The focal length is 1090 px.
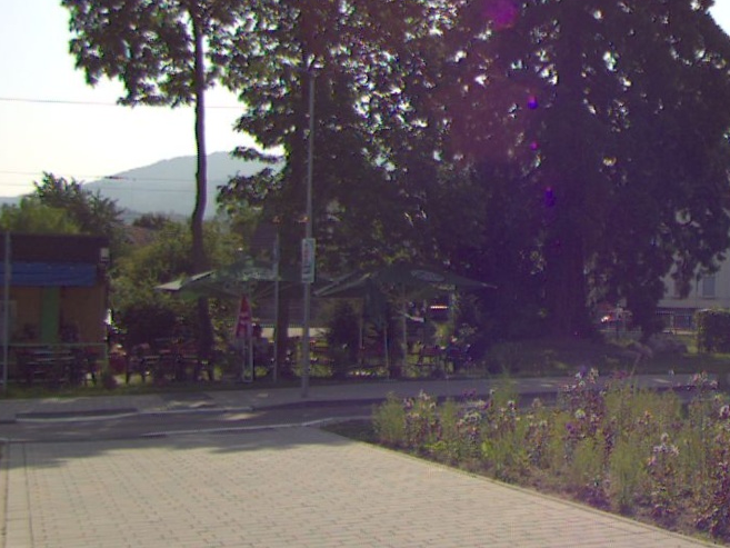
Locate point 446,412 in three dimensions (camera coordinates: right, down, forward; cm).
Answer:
(102, 166, 1367)

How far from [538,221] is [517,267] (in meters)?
3.76

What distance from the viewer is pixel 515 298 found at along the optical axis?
42011 mm

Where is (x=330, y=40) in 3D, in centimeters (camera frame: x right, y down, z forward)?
(-95, -674, 3361)

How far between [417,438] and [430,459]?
6.96 ft

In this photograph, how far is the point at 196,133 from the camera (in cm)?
3336

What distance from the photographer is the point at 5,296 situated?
30972 millimetres

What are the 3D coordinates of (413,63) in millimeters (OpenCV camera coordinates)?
(1490, -5881, 32128)

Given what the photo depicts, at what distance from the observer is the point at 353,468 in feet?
34.2

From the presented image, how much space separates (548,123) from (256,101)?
1237 cm

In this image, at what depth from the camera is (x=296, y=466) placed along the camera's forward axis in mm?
10879

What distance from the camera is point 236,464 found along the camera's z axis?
437 inches

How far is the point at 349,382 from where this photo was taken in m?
22.8

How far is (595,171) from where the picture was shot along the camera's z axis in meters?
38.1

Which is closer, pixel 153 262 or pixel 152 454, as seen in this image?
pixel 152 454

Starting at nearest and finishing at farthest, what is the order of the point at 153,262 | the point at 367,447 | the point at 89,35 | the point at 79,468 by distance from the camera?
the point at 79,468
the point at 367,447
the point at 89,35
the point at 153,262

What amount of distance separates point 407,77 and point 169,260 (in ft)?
34.5

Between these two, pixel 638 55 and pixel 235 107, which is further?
pixel 638 55

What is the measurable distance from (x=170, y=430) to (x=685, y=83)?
3058cm

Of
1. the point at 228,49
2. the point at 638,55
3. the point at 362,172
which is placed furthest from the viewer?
the point at 638,55

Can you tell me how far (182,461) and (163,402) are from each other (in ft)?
31.5

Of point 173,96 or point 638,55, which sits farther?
point 638,55

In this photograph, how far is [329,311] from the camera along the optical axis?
35227 millimetres
